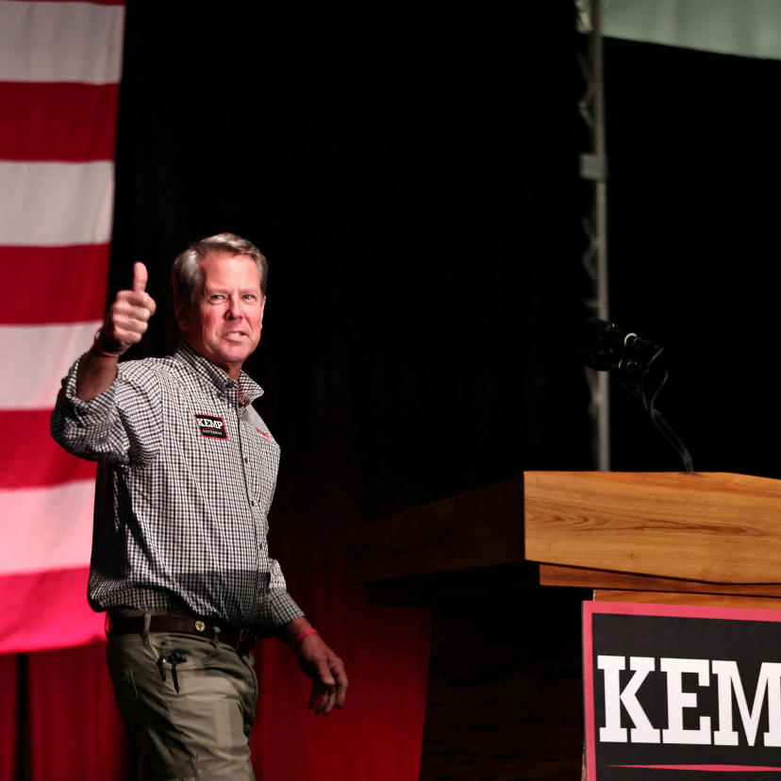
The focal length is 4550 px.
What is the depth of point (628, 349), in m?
9.658
